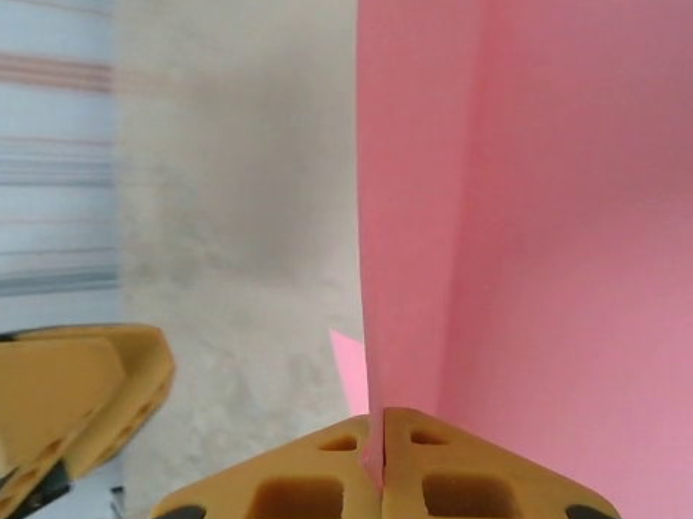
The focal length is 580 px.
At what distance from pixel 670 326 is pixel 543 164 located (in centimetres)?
5.6

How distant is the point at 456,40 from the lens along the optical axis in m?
0.177

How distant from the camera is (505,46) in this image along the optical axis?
172 millimetres

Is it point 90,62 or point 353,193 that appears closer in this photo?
point 353,193

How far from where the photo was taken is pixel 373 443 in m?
0.078

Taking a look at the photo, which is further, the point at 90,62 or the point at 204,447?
the point at 90,62

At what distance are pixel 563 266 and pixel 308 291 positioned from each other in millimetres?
150

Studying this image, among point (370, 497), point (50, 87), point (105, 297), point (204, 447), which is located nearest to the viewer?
point (370, 497)

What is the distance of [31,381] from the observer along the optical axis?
0.562 feet

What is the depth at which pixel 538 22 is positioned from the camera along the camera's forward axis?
0.531 ft

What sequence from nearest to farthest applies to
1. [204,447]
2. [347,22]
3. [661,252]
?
[661,252] < [347,22] < [204,447]

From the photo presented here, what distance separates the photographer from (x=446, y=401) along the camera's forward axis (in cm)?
20.4

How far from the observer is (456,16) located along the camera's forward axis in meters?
0.176

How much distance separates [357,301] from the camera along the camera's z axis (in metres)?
0.254

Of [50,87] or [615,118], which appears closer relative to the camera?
[615,118]

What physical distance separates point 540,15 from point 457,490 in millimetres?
139

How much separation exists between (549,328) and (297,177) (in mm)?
161

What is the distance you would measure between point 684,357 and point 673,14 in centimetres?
8.4

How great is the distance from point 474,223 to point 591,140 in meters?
0.048

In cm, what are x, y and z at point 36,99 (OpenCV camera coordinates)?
(-32.5, -16.8, 61.8)

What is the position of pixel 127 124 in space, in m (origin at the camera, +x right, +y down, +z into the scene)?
(-0.209, -0.130, 0.563)

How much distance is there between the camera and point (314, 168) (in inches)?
10.87

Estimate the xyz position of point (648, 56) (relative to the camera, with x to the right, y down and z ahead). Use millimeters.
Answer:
(75, -51, 137)
